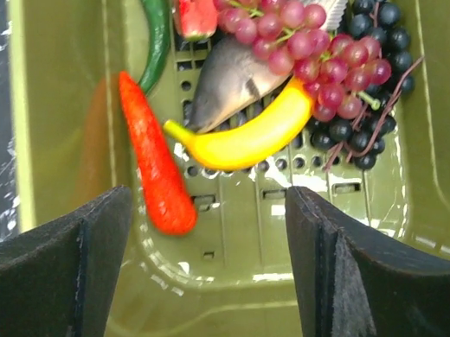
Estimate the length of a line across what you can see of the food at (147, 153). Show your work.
Physical span ~ 13.5 cm
Edge pixels: (118, 82), (181, 234)
Apparent span = sqrt((181 - 118)**2 + (234 - 82)**2) = 165 px
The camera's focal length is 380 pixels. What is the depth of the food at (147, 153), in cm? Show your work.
Depth = focal length * physical span / apparent span = 380 * 13.5 / 165 = 31.1 cm
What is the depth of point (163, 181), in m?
0.303
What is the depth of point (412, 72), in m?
0.308
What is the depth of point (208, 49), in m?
0.337
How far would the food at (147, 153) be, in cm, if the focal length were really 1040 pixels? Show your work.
Depth = focal length * physical span / apparent span = 1040 * 13.5 / 165 = 85.1 cm
